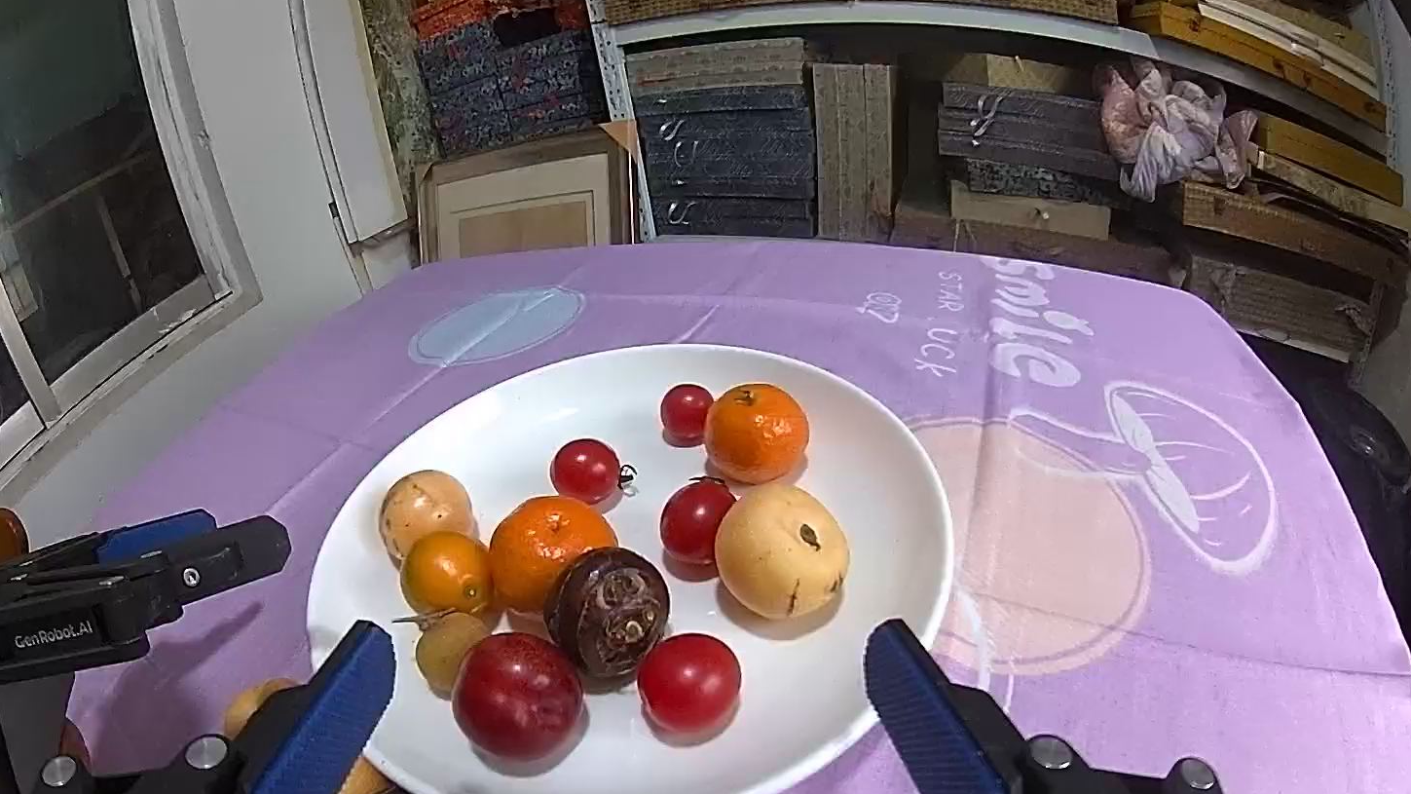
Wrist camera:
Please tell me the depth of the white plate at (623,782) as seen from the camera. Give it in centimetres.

16.3 centimetres or so.

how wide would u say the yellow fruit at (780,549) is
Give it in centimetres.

About 4.5 centimetres.

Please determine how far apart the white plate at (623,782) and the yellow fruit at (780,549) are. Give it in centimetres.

Roughly 8.9 centimetres in a straight line.

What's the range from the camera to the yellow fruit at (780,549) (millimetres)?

Estimated at 188 millimetres.

